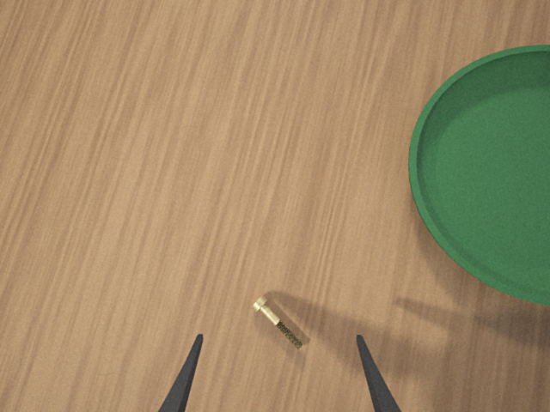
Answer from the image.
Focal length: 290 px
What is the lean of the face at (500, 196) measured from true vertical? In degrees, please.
90°.

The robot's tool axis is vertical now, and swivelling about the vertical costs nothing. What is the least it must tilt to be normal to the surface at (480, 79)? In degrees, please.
24°.

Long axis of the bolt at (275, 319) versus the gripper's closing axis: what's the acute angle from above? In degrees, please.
44°.

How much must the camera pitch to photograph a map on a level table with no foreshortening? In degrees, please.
11°.

